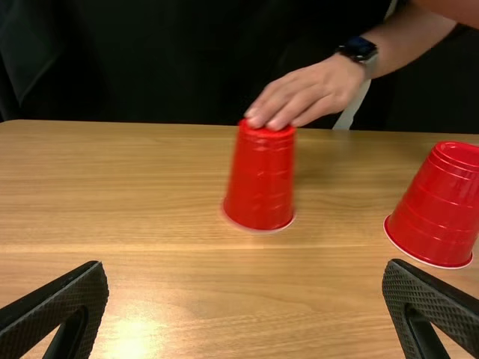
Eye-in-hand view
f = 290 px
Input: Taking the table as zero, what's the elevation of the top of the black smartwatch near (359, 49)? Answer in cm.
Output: 19.5 cm
